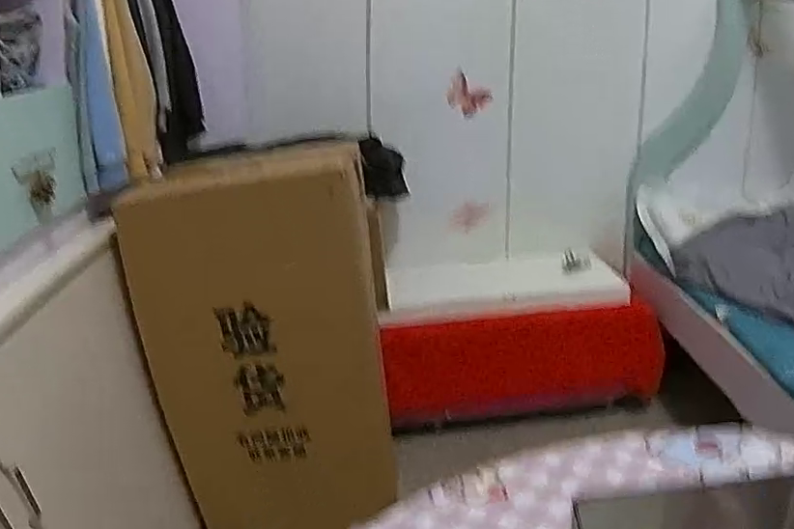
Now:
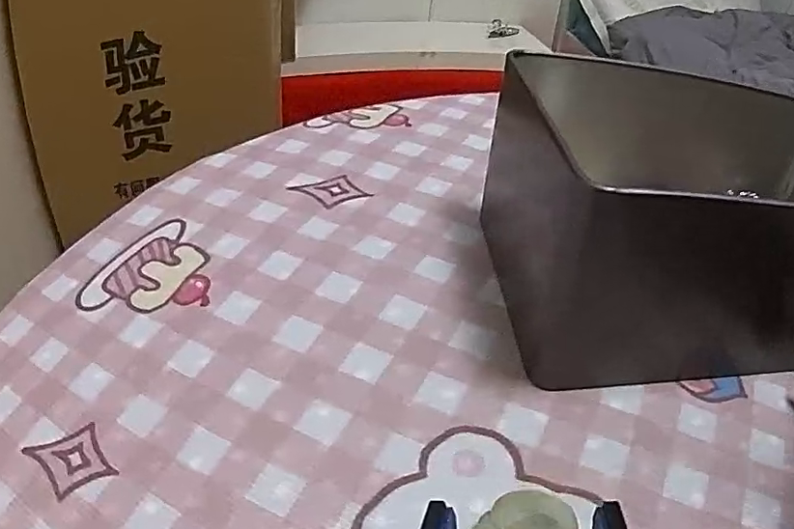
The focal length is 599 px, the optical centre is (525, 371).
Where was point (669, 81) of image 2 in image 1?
[679, 488]
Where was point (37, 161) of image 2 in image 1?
[162, 409]
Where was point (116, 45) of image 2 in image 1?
[228, 314]
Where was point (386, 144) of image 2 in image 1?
[493, 519]
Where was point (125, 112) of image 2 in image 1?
[242, 373]
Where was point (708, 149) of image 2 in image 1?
[714, 517]
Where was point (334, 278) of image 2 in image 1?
out of view
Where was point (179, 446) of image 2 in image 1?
out of view
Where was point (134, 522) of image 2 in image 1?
out of view
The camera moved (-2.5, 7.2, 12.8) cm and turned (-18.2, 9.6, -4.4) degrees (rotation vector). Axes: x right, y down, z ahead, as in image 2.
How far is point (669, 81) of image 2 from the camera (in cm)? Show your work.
Match in image 1: (679, 488)
Lens distortion: too large to triangulate
Depth ≈ 19.7 cm
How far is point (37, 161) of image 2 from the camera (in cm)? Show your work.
Match in image 1: (162, 409)
Lens distortion: too large to triangulate
Depth ≈ 70.8 cm
